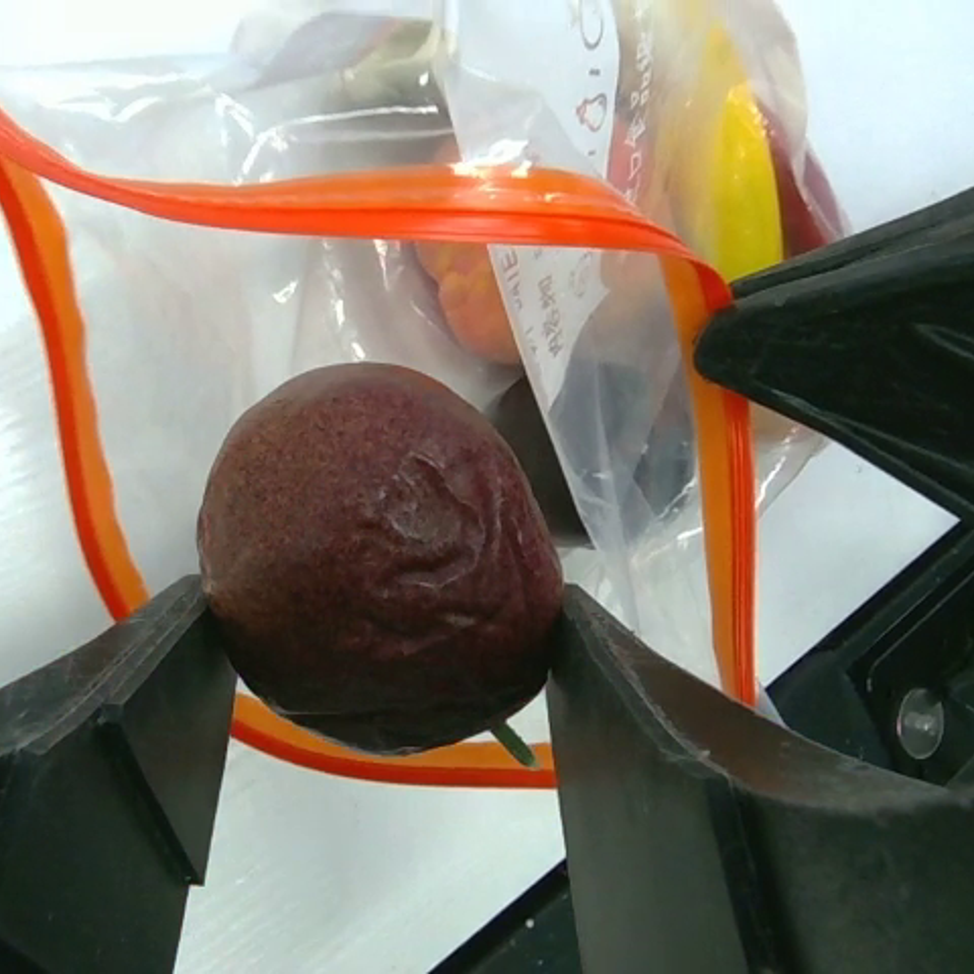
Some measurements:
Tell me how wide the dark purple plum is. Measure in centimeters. 4.9cm
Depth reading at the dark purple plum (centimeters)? 11.7cm
